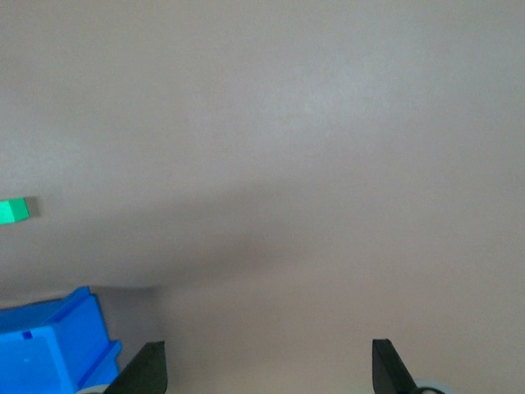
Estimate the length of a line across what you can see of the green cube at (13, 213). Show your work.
True size ≈ 3.8 cm
Edge pixels: (12, 198), (15, 222)
Size in the image = √((15 − 12)² + (222 − 198)²) = 24 px
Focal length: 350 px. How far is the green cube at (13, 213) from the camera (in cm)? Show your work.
Distance from the camera = focal length × true size / size in the image = 350 × 3.8 / 24 = 55.4 cm
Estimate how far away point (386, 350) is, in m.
0.134
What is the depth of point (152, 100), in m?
0.560
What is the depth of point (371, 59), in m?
0.555
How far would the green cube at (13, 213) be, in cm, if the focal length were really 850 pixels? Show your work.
Distance from the camera = focal length × true size / size in the image = 850 × 3.8 / 24 = 134.6 cm
